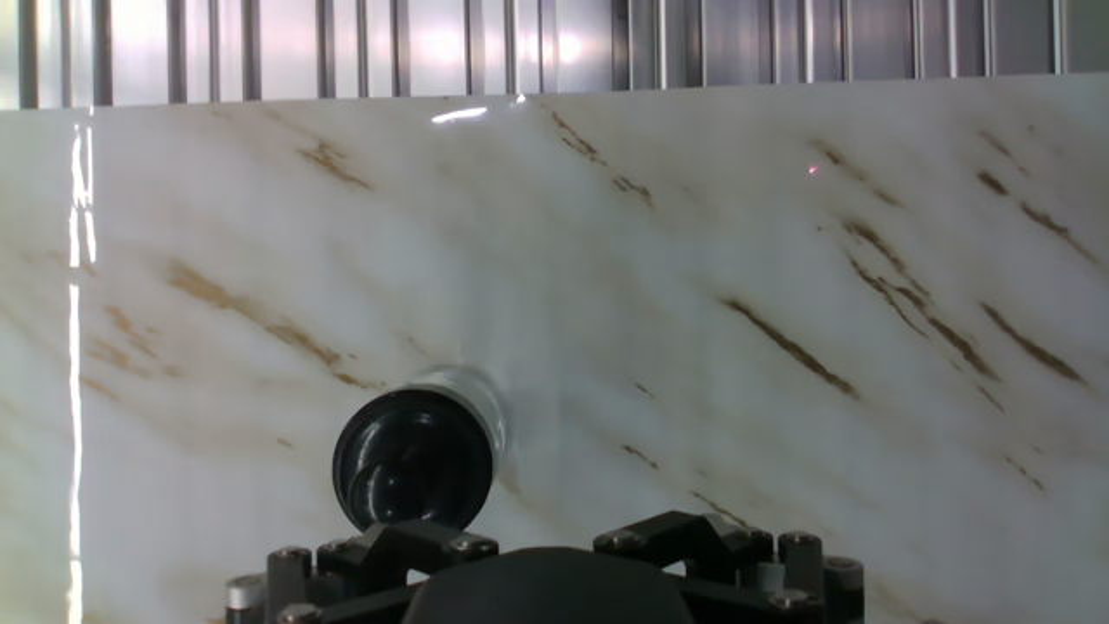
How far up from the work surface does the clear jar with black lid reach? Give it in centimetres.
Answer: 14.8 cm
